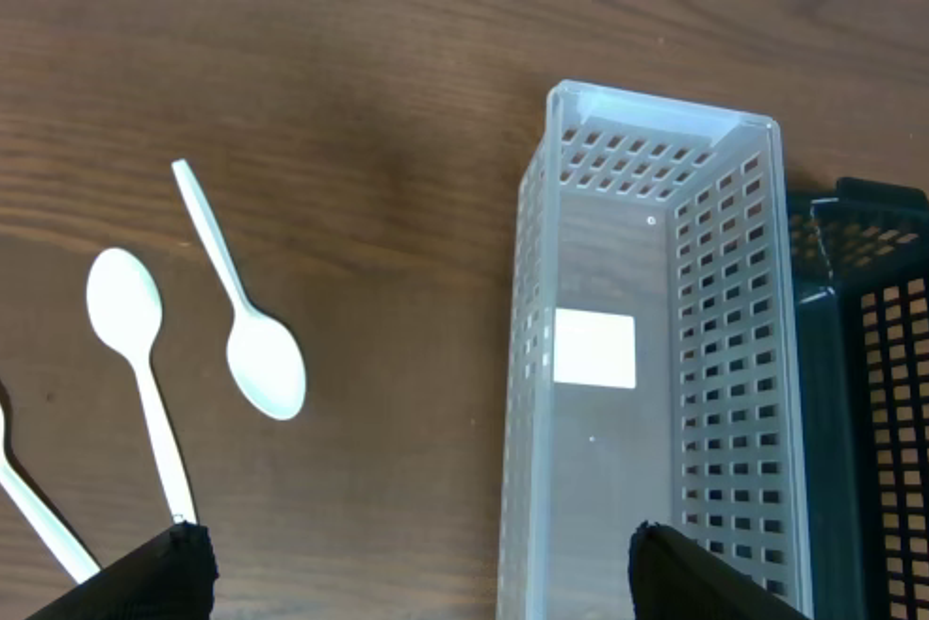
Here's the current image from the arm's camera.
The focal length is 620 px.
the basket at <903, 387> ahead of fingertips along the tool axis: 24 centimeters
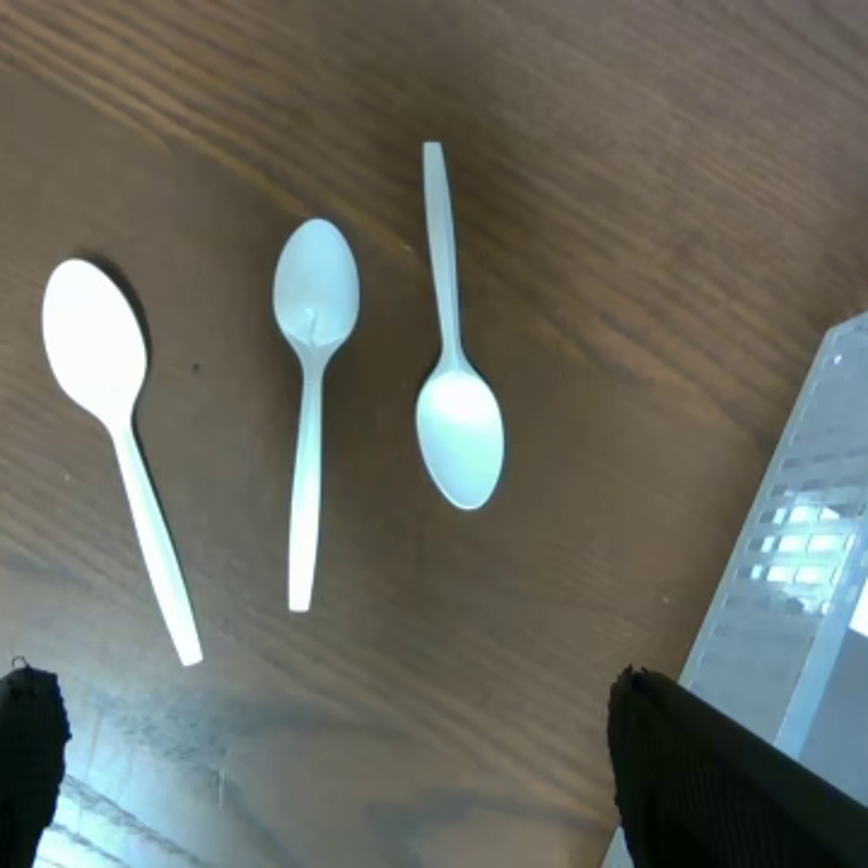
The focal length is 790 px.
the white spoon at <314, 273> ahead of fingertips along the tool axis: 27 centimeters
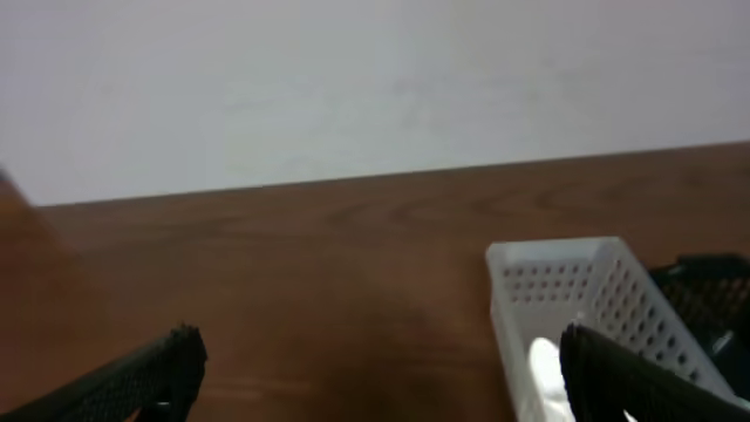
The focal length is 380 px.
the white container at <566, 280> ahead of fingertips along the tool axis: 24 centimeters
